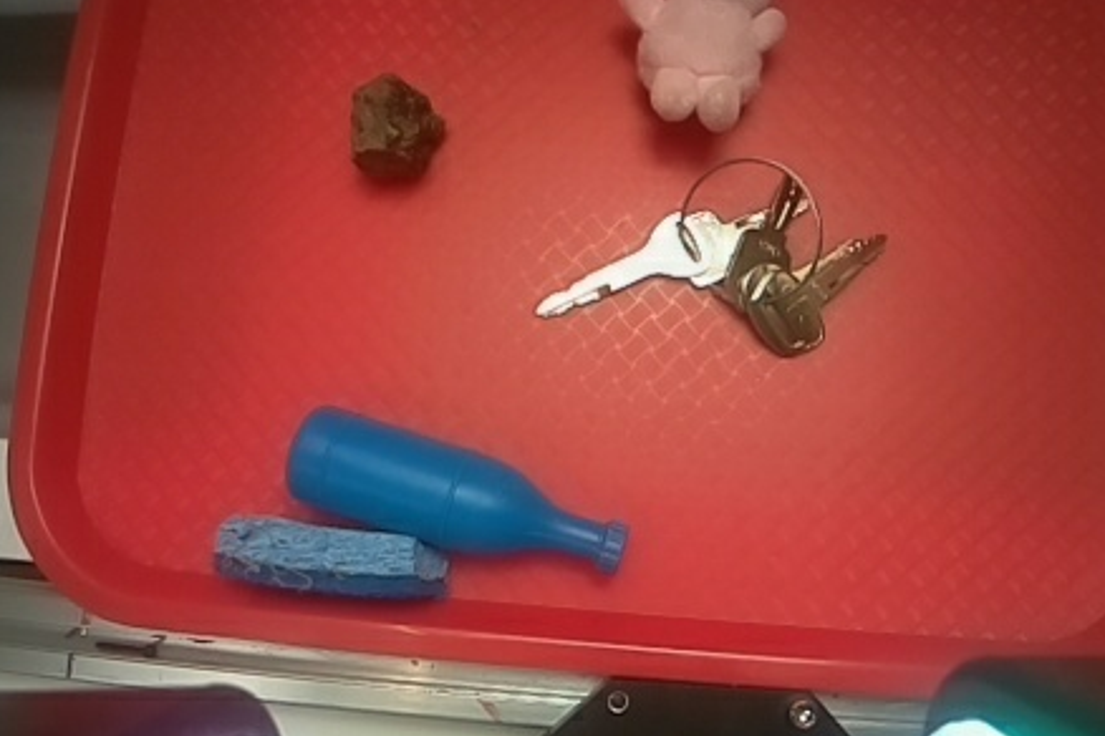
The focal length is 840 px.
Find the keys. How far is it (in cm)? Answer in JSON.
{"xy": [748, 263], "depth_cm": 29.4}
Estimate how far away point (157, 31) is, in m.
0.32
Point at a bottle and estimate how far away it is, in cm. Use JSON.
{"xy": [447, 492], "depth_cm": 26.8}
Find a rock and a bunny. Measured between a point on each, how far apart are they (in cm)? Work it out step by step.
Rock: pixel (397, 127), depth ≈ 27.5 cm
Bunny: pixel (707, 23), depth ≈ 27.7 cm
Gap in the image plane ≈ 11.0 cm
Depth gap = 27.7 − 27.5 = 0.2 cm
Total distance = √(gap in the image plane² + depth gap²) = √(11.0² + 0.2²) = 11.0 cm
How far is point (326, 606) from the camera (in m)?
0.28
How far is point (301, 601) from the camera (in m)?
0.28
